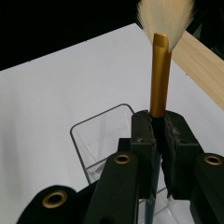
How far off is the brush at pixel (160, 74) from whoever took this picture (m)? 0.085 m
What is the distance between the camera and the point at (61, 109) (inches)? 13.6 in
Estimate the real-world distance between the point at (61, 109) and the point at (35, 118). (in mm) 42 mm
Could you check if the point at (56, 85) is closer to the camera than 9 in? no
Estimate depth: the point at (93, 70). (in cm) 39.2 cm
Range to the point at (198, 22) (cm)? 117.1 cm
